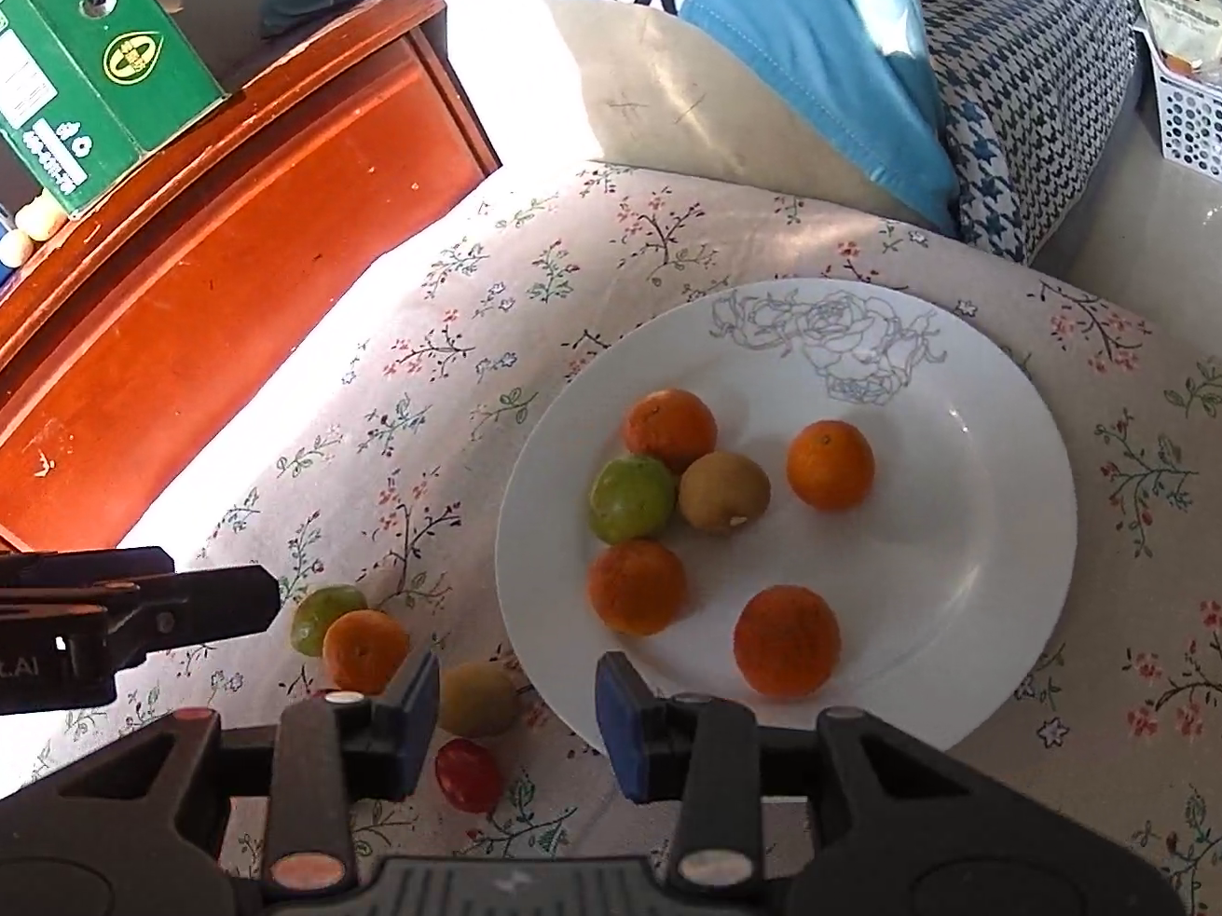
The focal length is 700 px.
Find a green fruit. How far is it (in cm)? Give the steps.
Location: (631, 502)
Opposite edges: (589, 499), (675, 499)
Span in pixels = 675 - 589 = 86 px
Physical span ≈ 2.8 cm
Distance = focal length * physical span / span in pixels = 700 * 2.8 / 86 = 22.8 cm
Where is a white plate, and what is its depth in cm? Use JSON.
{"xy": [947, 578], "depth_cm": 18.0}
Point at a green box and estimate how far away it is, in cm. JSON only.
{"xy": [35, 6], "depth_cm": 22.9}
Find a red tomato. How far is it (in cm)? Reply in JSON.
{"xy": [471, 780], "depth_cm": 20.6}
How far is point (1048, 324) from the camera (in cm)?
20.4
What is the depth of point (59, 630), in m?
0.108
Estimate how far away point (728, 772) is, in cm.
7.4
